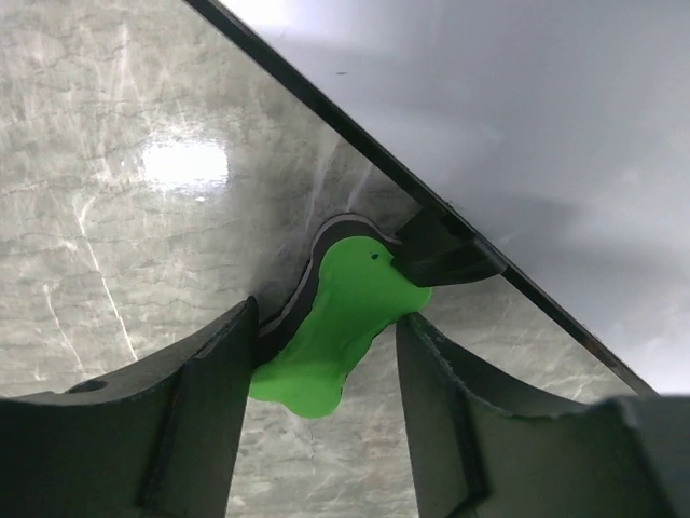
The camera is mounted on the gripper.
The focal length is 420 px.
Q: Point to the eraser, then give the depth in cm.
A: (343, 318), 13.0cm
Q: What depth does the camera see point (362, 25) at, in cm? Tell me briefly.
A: The depth is 8.6cm.
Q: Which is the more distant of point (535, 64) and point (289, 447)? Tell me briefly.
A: The more distant is point (289, 447).
